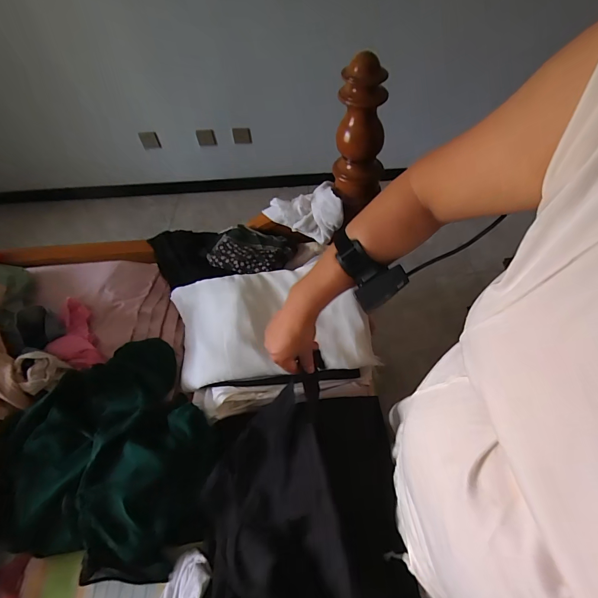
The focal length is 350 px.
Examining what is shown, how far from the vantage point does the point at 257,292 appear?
0.745m

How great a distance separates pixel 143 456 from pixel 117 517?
0.092 m

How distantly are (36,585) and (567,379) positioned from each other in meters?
0.817

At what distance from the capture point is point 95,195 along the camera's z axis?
2186 mm

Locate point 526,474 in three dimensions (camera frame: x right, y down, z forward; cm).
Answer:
(13.9, 10.7, 20.5)

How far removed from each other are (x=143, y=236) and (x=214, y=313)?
5.308ft

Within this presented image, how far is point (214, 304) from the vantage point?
74.9 centimetres

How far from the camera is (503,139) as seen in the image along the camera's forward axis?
0.254 metres

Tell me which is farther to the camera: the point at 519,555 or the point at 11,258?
the point at 11,258

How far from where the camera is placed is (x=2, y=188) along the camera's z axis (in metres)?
2.119

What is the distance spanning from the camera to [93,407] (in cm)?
65.2

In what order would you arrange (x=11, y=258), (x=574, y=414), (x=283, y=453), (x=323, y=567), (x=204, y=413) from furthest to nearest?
(x=11, y=258), (x=204, y=413), (x=283, y=453), (x=323, y=567), (x=574, y=414)

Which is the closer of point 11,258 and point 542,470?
point 542,470

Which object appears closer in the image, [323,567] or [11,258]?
[323,567]

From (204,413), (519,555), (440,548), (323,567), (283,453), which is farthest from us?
(204,413)

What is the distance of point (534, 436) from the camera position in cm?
20.4

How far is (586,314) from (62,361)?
0.807 metres

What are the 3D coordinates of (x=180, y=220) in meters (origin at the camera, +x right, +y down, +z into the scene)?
(-0.689, -0.463, 2.076)

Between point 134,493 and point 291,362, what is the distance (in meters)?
0.321

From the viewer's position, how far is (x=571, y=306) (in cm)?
19.2

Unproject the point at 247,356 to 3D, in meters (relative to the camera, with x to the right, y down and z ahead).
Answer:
(-0.098, 0.111, 0.695)

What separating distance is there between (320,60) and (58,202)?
6.094ft

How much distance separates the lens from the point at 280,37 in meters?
0.815
